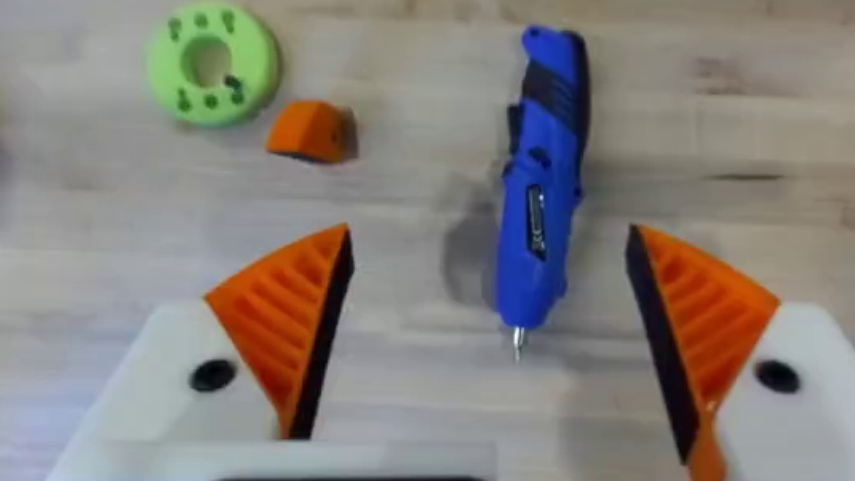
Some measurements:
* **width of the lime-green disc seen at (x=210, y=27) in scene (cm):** 9
